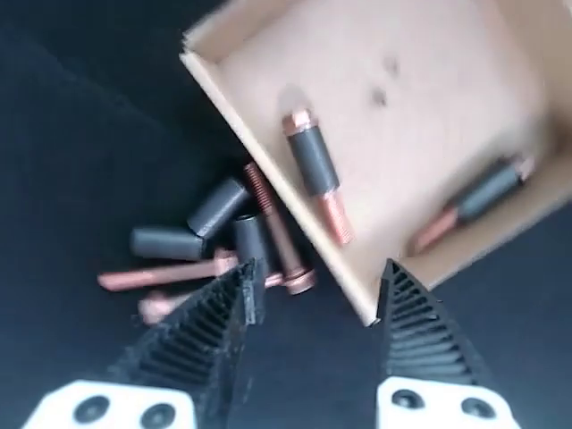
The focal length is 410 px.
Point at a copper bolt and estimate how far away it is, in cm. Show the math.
Location: (298, 277)
Endpoints: (265, 180), (303, 291)
Span in pixels = √((303 − 265)² + (291 − 180)²) = 117 px
True span ≈ 6.9 cm
Distance = focal length × true span ÷ span in pixels = 410 × 6.9 ÷ 117 = 24.2 cm
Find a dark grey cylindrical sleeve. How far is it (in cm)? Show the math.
Location: (308, 147)
Endpoints: (302, 130), (325, 192)
Span in pixels = √((325 − 302)² + (192 − 130)²) = 66 px
True span ≈ 3.5 cm
Distance = focal length × true span ÷ span in pixels = 410 × 3.5 ÷ 66 = 21.7 cm
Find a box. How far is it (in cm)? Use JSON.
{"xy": [471, 76], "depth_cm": 22.6}
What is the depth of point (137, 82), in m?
0.222
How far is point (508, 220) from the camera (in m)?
0.213
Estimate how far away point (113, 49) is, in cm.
21.9
